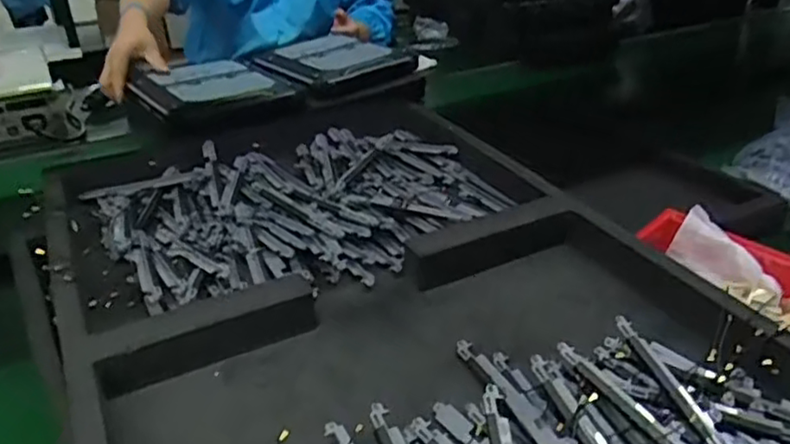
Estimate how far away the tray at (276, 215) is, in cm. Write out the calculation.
Opposite edges: (77, 277), (537, 187)
Physical size ≈ 32.4 cm
Size in pixels = √((537 − 77)² + (277 − 187)²) = 469 px
Focal length ≈ 640 px
Depth = focal length × physical size ÷ size in pixels = 640 × 32.4 ÷ 469 = 44.2 cm
